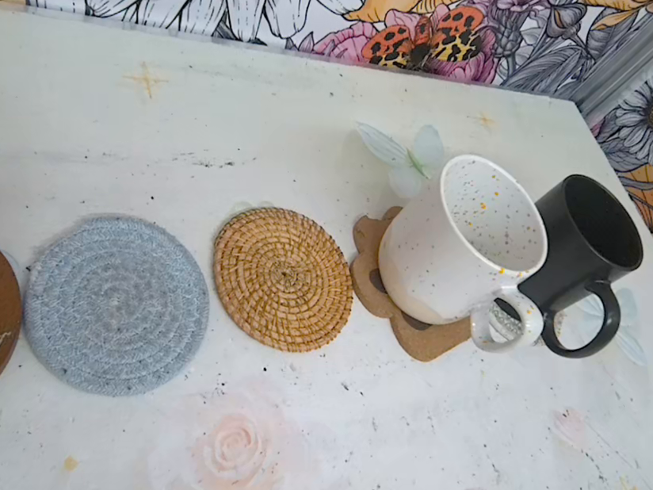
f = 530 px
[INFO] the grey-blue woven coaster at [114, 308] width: 10.3 cm.
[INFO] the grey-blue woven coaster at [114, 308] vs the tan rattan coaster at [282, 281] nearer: The grey-blue woven coaster.
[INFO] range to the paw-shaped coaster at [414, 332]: 40.5 cm.
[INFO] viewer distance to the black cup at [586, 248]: 38.8 cm.
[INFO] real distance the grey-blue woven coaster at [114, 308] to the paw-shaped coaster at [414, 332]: 21.5 cm.
